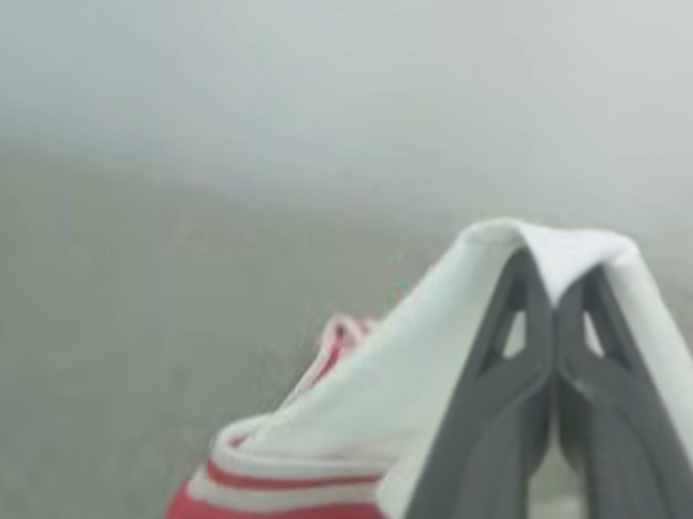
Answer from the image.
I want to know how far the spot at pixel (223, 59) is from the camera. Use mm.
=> 467 mm.
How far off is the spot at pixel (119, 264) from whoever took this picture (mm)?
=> 353 mm.
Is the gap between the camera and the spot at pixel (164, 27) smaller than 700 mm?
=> Yes.
